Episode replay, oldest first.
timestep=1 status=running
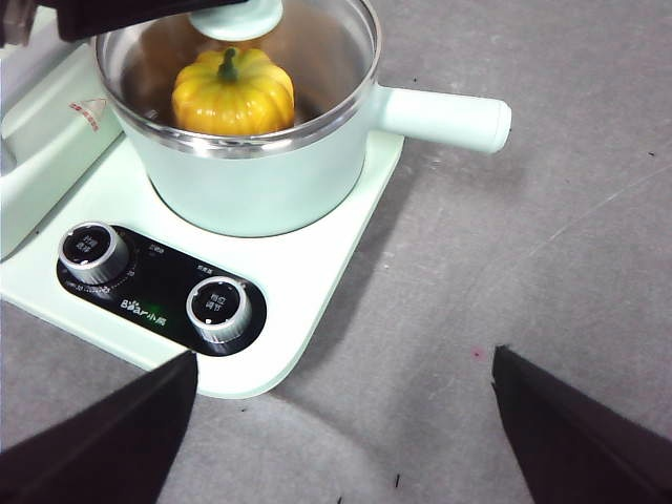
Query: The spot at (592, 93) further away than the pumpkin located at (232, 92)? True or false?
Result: True
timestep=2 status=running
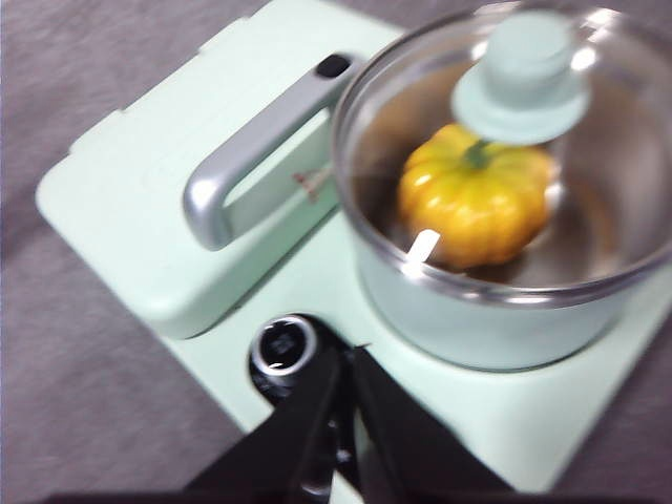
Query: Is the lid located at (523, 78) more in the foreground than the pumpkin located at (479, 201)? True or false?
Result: True
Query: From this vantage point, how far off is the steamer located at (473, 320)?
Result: About 7.6 in
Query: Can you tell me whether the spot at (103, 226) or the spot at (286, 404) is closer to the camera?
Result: The spot at (286, 404)
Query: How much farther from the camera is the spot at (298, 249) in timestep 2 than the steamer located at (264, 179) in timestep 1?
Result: 1.7 in
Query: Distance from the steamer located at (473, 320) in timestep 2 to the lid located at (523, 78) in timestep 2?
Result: About 3.7 in
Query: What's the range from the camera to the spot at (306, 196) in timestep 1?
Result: About 11.3 in
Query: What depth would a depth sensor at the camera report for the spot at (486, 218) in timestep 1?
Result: About 15.6 in
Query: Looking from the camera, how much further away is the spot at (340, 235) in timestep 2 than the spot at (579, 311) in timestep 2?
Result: About 4.8 in
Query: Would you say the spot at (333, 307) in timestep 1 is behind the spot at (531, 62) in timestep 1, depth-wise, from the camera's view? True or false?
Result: False
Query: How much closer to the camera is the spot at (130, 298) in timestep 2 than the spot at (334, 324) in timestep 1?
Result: 3.0 in
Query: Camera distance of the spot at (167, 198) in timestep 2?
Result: About 11.6 in
